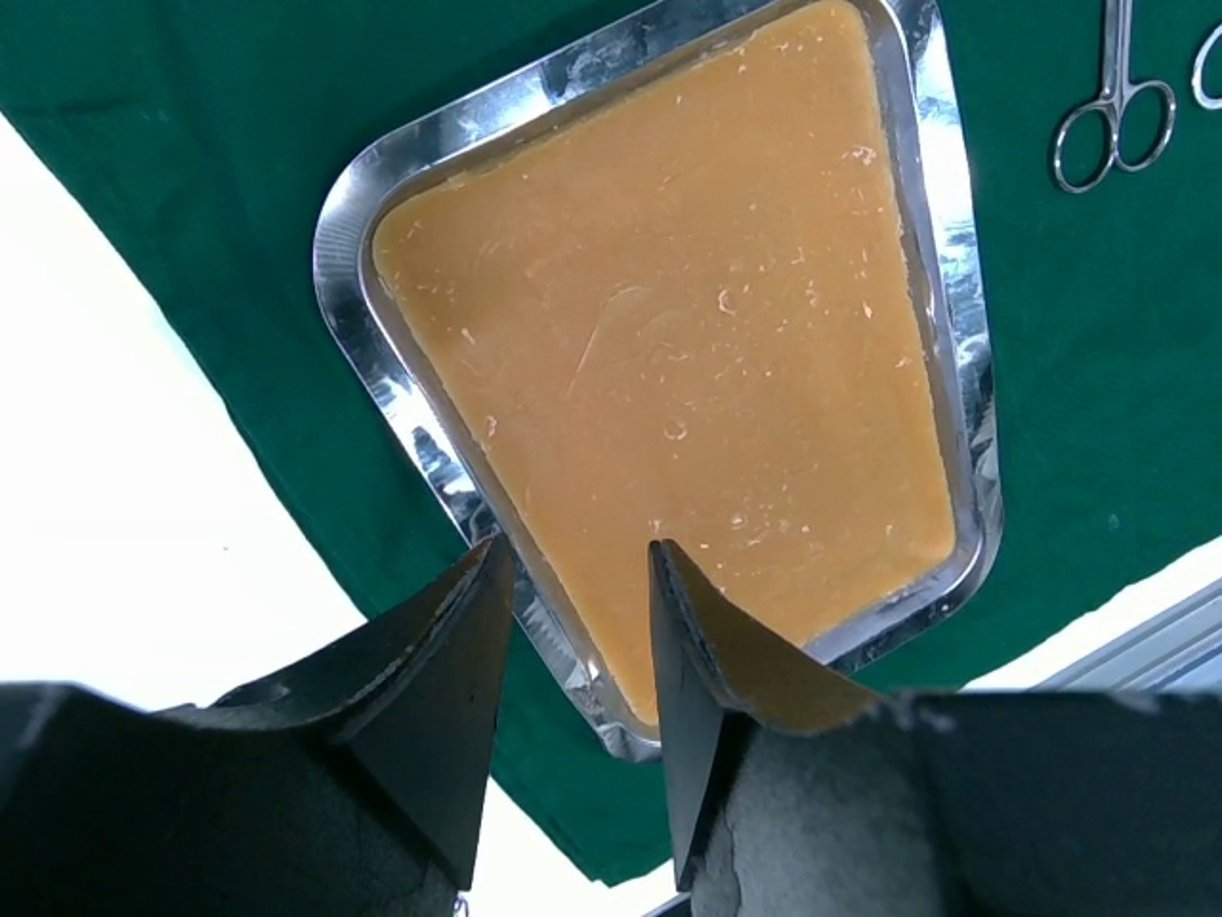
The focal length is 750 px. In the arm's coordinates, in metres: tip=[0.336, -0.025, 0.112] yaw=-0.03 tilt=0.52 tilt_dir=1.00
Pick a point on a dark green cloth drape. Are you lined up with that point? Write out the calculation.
Dark green cloth drape: at (201, 125)
Going straight down, the gripper lands at: (509, 397)
Error right in the image ≈ -0.070 m
Error up in the image ≈ 0.077 m
Image right, in the arm's axes = (cos(yaw), sin(yaw)) = (cos(-0.03), sin(-0.03)) = (1.000, -0.030)
Image up, in the arm's axes = (-sin(yaw), cos(yaw)) = (0.030, 1.000)
Move = error right × image right + error up × image up = -0.070 × (1.000, -0.030) + 0.077 × (0.030, 1.000) = (-0.068, 0.079) m
Goal = tip + move = (0.336, -0.025) + (-0.068, 0.079) = (0.268, 0.054) m
Length of the move = √((-0.068)² + 0.079²) = 0.104 m
Lined up (within 0.02 m)? 0.104 ≥ 0.02, so no
